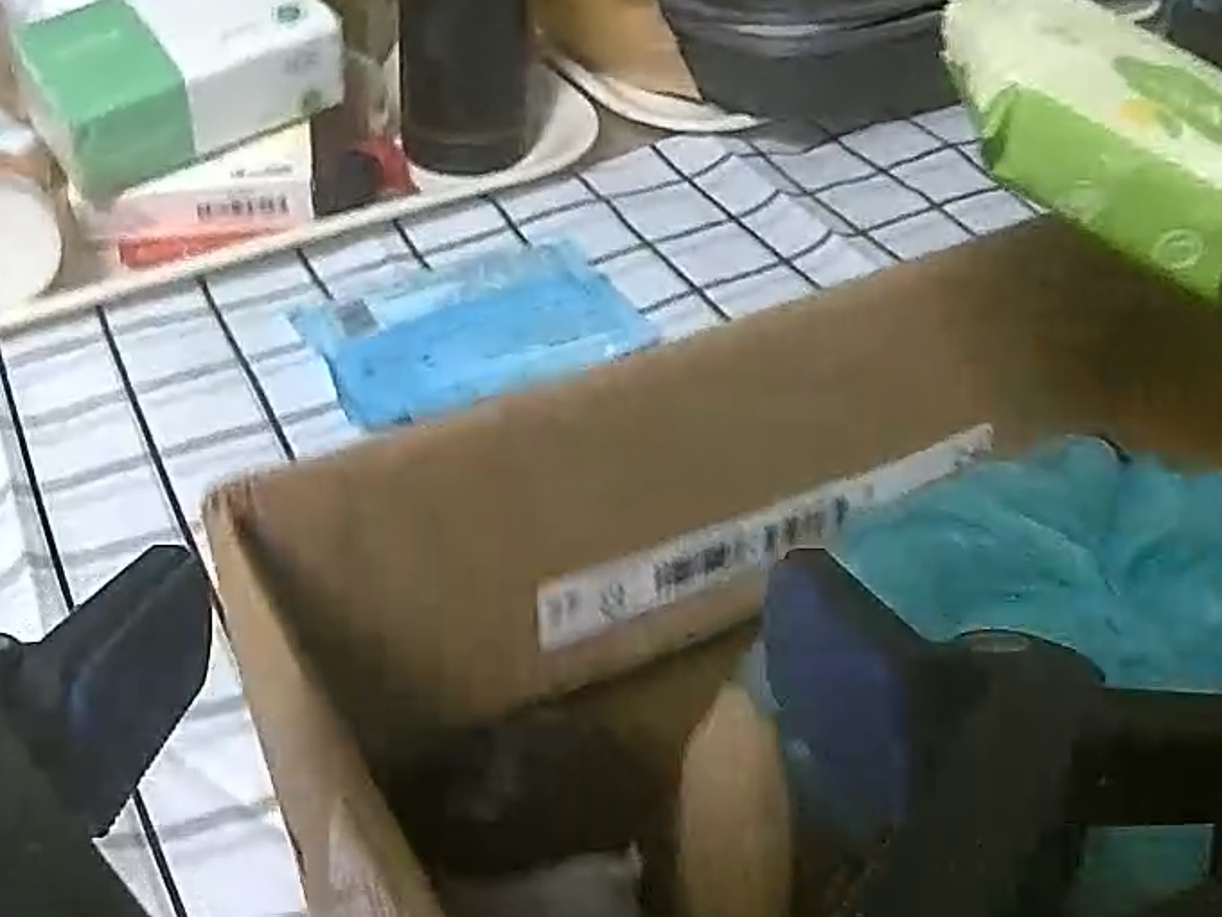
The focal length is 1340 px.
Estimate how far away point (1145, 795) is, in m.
0.08
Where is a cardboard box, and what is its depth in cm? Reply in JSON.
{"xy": [1186, 403], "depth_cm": 31.3}
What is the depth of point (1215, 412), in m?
0.31
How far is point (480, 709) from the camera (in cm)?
28.0
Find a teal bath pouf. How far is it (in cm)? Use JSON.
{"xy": [1079, 547], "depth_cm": 24.3}
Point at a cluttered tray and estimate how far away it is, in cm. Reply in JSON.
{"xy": [144, 295], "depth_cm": 56.0}
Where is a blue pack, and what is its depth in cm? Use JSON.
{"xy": [477, 331], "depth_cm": 52.1}
